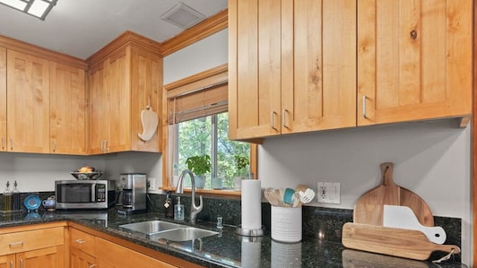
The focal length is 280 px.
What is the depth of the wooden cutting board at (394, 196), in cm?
131.2
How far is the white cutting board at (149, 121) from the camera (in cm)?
245.3
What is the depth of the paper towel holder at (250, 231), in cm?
160.4
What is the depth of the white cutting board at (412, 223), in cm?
123.6
